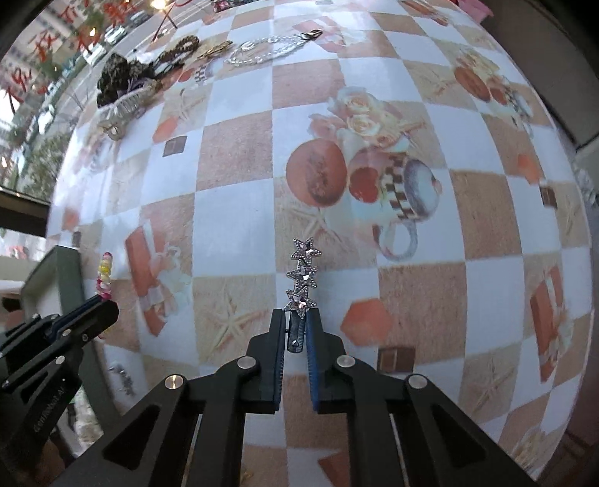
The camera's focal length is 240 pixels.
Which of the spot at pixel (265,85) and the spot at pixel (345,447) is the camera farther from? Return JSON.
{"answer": "spot at pixel (265,85)"}
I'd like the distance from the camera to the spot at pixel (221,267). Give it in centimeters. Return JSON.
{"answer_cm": 15.7}
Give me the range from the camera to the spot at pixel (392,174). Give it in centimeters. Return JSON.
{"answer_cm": 14.9}
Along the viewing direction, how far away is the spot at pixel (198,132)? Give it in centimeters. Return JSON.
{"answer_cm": 18.3}
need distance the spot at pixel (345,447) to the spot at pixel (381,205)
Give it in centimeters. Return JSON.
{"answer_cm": 17.3}
